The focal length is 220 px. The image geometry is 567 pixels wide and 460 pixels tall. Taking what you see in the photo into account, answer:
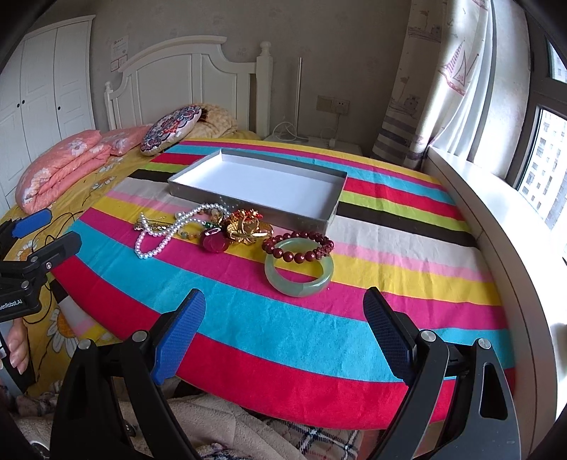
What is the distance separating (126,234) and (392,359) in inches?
14.58

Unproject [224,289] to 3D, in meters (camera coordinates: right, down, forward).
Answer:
(-0.066, 0.061, 0.229)

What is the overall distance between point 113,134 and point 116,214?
4.952 feet

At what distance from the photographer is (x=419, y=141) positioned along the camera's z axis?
0.542m

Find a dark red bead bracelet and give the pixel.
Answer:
(301, 245)

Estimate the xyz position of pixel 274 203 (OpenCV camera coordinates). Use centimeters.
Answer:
(-1.7, -4.9, 35.1)

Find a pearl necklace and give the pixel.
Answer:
[156, 241]

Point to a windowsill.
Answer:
(495,219)

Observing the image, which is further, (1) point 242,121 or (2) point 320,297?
(1) point 242,121

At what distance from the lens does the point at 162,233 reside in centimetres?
28.3

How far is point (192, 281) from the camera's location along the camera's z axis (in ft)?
0.764

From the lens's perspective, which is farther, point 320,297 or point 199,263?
point 199,263

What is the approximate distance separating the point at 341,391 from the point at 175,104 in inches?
63.86

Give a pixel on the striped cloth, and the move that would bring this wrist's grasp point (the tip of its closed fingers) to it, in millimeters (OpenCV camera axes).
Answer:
(283, 326), offset (-3, 54, 72)

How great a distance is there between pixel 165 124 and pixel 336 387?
1213mm

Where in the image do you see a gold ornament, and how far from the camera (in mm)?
[248, 230], 271 mm

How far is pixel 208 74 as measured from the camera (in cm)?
98.3

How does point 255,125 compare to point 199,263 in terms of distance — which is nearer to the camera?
point 199,263

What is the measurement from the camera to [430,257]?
275mm

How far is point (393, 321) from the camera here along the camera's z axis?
7.8 cm

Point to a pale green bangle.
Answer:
(299, 274)

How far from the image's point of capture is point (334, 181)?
0.406 meters

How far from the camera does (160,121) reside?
95.7 cm
